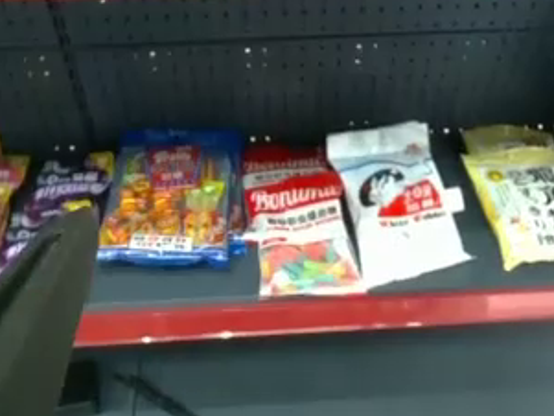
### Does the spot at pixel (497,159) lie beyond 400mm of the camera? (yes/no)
Yes.

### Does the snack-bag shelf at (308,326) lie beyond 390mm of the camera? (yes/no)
Yes.

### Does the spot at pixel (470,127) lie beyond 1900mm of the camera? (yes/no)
No.

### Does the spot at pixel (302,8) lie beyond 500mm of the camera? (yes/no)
Yes.

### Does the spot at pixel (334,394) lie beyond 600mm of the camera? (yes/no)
Yes.

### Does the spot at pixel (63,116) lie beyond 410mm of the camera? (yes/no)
Yes.

